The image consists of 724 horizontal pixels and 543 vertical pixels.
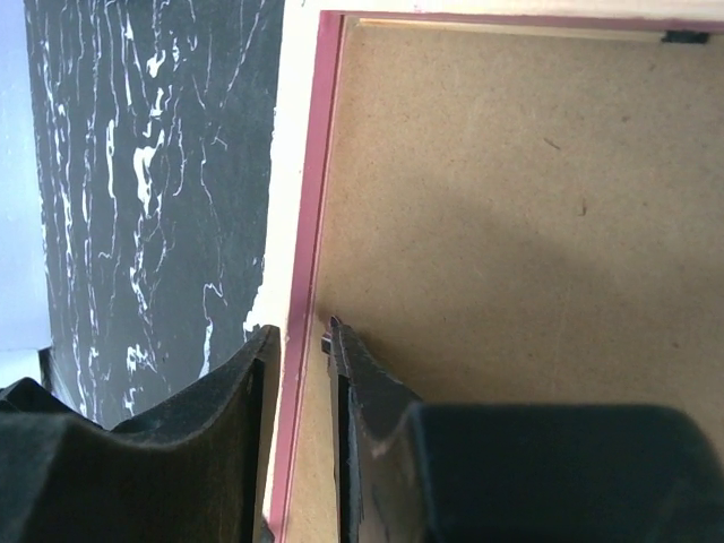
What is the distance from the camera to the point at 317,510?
185 millimetres

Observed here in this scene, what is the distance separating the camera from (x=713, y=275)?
0.090m

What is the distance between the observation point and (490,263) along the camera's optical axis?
0.391 ft

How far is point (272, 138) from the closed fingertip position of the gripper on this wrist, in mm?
76

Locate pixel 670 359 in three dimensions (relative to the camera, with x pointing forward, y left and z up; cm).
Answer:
(9.6, -5.8, -1.7)

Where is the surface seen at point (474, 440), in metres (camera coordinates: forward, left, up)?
(0.033, -0.008, -0.011)

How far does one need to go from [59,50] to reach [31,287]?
318 millimetres

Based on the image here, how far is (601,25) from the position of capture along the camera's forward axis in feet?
0.303

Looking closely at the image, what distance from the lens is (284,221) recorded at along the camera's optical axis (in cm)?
16.0

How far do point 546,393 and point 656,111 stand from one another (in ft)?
0.202

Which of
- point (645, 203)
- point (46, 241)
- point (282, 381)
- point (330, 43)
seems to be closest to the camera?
point (645, 203)

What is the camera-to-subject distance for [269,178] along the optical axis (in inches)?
7.21

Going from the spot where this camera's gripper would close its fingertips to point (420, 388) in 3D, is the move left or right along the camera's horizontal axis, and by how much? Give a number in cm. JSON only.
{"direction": "right", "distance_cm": 3.5}

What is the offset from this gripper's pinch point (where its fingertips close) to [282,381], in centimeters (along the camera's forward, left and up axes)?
(2.7, 1.1, -2.1)

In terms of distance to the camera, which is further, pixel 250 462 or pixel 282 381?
pixel 282 381

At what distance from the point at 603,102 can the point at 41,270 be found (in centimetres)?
61.2

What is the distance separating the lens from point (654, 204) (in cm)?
9.4

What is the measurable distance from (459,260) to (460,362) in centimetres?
2.7

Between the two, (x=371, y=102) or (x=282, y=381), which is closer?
(x=371, y=102)

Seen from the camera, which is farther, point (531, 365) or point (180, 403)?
point (531, 365)

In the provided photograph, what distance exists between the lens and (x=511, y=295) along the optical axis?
11.6cm

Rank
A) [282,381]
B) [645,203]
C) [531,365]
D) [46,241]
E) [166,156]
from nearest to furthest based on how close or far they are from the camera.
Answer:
[645,203]
[531,365]
[282,381]
[166,156]
[46,241]

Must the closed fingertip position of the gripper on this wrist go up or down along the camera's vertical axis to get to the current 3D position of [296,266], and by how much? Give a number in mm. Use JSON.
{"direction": "up", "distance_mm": 21}

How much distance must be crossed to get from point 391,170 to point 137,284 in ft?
0.778

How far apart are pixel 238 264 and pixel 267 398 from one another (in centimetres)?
9.2

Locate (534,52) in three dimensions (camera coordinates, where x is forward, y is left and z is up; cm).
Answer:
(10.3, -3.5, 4.5)

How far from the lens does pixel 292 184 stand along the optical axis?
6.08 inches
